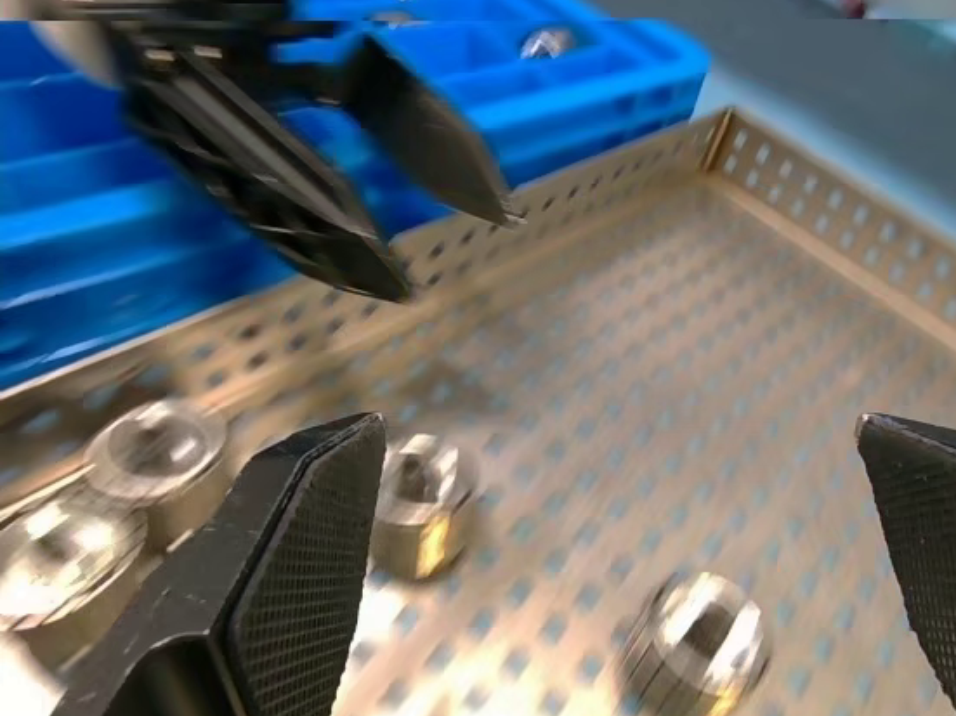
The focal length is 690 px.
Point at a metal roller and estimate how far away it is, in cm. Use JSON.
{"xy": [700, 647], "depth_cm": 19.2}
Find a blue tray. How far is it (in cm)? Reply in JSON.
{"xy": [101, 222], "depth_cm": 17.7}
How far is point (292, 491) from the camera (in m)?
0.073
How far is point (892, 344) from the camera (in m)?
0.303
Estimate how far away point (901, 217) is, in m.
0.312
